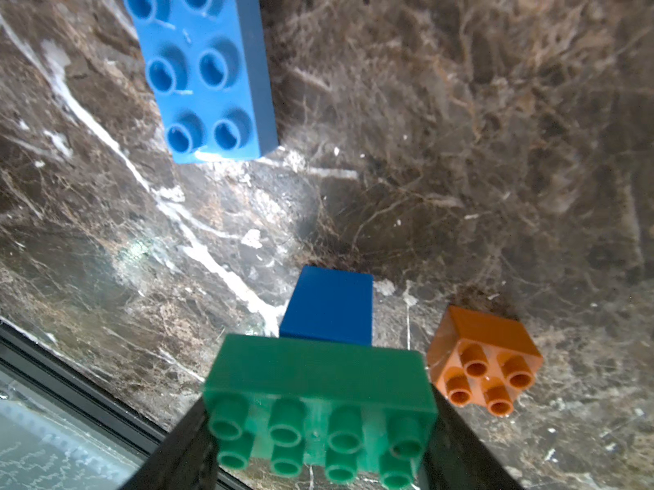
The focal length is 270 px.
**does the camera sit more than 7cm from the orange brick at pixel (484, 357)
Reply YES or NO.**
YES

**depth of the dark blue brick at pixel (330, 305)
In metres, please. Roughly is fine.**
Depth: 0.11m.

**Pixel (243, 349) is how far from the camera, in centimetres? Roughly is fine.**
Around 8cm.

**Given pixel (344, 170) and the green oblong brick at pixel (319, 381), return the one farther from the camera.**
That would be pixel (344, 170).

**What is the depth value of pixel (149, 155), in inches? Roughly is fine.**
It's 4in away.

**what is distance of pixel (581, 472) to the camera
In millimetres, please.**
The depth is 160mm.

